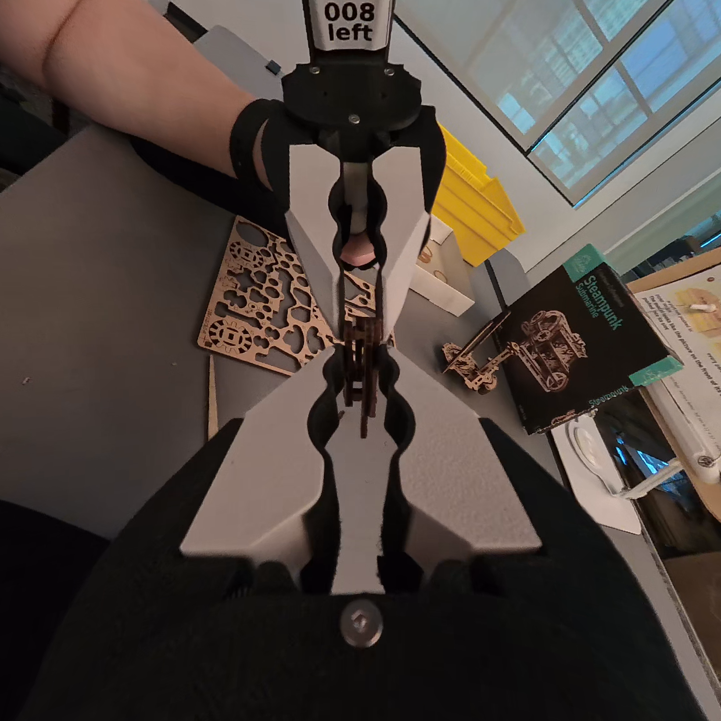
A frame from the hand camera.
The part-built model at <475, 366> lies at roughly 42.3 centimeters from the camera.
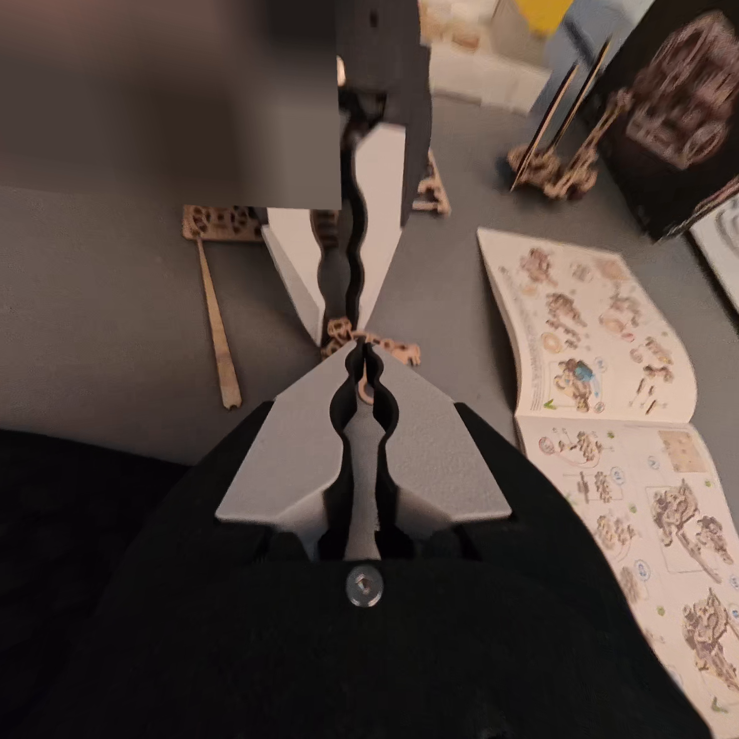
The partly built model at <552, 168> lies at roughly 26.9 centimeters from the camera.
